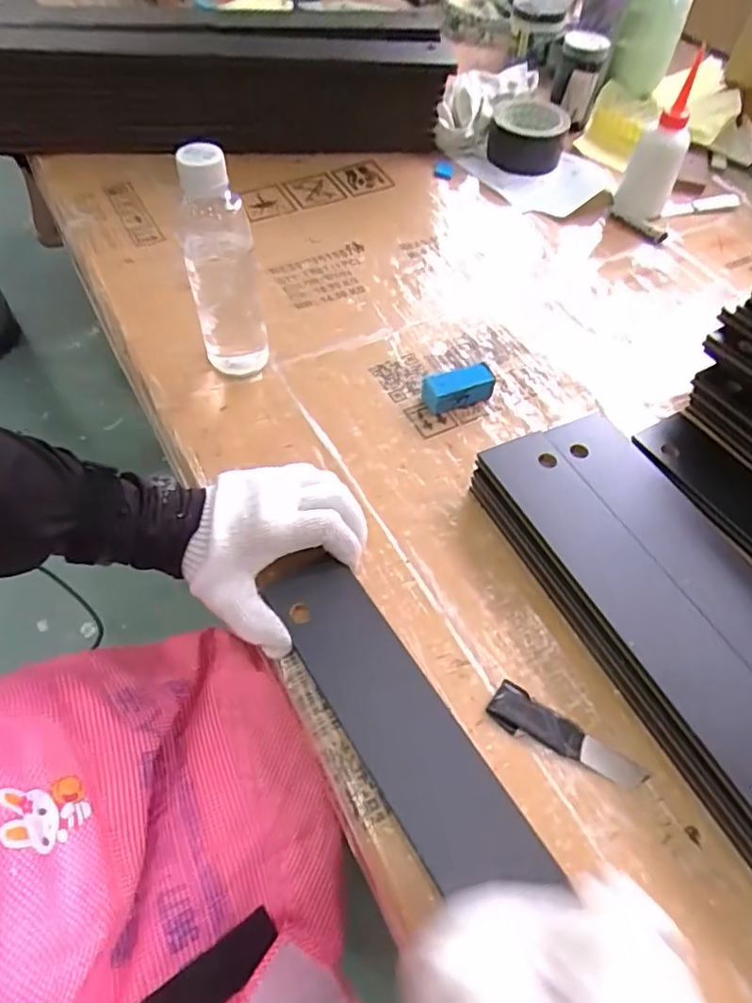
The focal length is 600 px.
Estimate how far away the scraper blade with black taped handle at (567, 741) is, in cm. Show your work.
Edge pixels: (493, 694), (635, 788)
Real size ~ 10.7 cm
Size in the image = sqrt((635 - 493)**2 + (788 - 694)**2) = 170 px
Distance = focal length * real size / size in the image = 600 * 10.7 / 170 = 37.8 cm
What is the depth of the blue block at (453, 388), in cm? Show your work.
Edge pixels: (421, 398), (495, 380)
Real size ~ 6.8 cm
Size in the image = sqrt((495 - 421)**2 + (398 - 380)**2) = 76 px
Distance = focal length * real size / size in the image = 600 * 6.8 / 76 = 53.7 cm
